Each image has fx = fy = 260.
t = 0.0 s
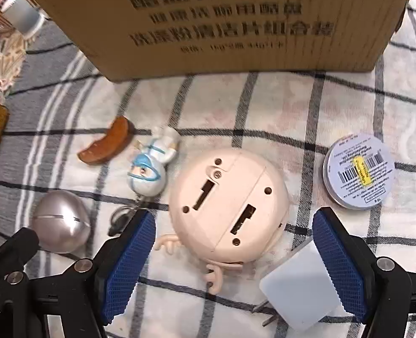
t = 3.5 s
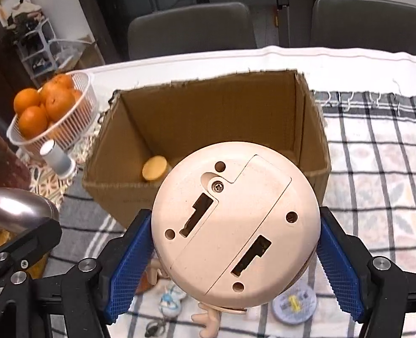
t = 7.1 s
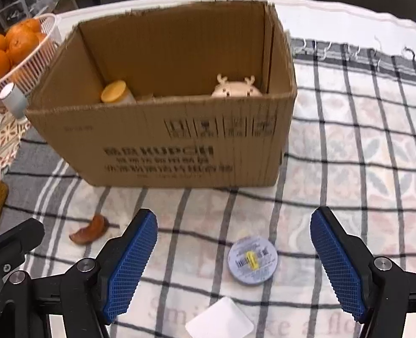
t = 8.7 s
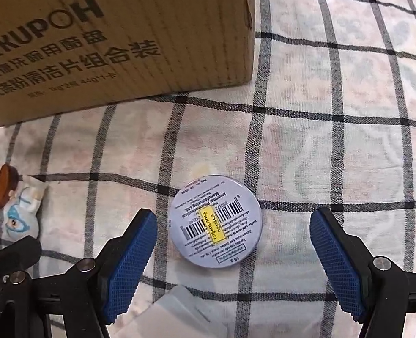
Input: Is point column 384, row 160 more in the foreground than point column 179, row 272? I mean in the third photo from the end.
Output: No
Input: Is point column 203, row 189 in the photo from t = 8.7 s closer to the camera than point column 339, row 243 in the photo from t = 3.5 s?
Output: No
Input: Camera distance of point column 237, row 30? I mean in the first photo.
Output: ~6 inches
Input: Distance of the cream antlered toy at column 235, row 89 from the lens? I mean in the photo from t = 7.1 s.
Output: ~12 inches
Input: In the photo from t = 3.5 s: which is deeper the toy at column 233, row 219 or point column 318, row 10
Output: Point column 318, row 10
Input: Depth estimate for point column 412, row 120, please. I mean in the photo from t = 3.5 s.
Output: ~14 inches
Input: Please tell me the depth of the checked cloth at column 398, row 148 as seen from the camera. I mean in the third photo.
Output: ~11 inches
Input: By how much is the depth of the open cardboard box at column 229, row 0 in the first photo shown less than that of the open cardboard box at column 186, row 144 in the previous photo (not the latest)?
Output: 4 inches
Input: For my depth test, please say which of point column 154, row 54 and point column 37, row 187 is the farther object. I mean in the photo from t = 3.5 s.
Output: Point column 154, row 54
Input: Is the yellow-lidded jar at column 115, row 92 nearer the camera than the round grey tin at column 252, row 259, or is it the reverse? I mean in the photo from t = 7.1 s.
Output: The round grey tin
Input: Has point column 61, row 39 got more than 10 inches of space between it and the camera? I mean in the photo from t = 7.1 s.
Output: Yes
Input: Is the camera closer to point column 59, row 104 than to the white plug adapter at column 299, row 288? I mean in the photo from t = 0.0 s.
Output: No
